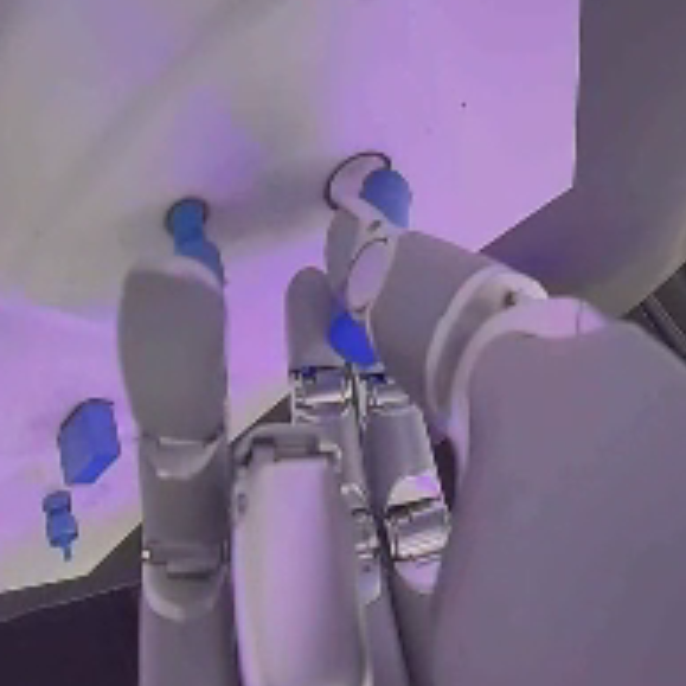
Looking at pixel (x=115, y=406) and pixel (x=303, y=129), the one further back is pixel (x=115, y=406).
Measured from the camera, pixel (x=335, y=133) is 13.2 cm away.
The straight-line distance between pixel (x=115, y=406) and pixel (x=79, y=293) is 5.6 cm.
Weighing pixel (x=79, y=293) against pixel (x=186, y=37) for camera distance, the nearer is pixel (x=186, y=37).
